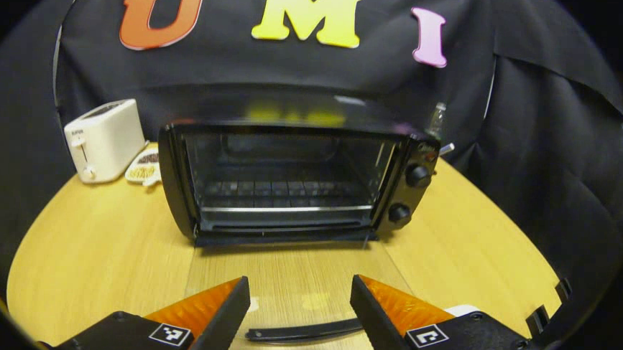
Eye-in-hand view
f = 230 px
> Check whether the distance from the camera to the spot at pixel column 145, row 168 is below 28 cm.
no
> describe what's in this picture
Two open gripper jaws with orange inner faces point at a black toaster oven on a light wooden table, with a white toaster to the left and colorful letters on a black cloth behind.
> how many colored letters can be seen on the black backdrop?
Three letters
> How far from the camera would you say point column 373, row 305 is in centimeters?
9.9
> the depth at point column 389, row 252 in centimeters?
31.4
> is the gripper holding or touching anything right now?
It doesn't appear to be holding anything; the jaws are open and apart.
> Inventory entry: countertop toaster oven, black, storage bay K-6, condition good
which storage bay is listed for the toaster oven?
The toaster oven is listed under storage bay K-6.
